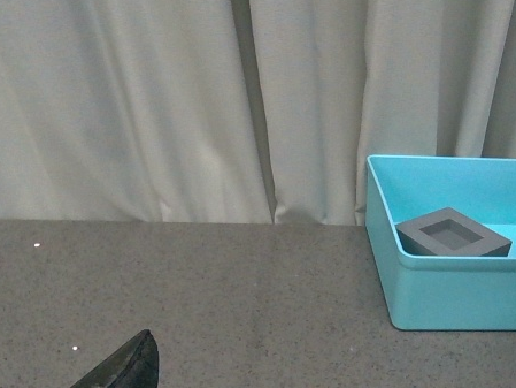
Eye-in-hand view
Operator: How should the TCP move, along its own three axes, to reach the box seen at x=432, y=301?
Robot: 0.121 meters to the right, then 0.198 meters down, then 0.292 meters forward.
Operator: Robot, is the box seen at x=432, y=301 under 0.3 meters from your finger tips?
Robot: No.
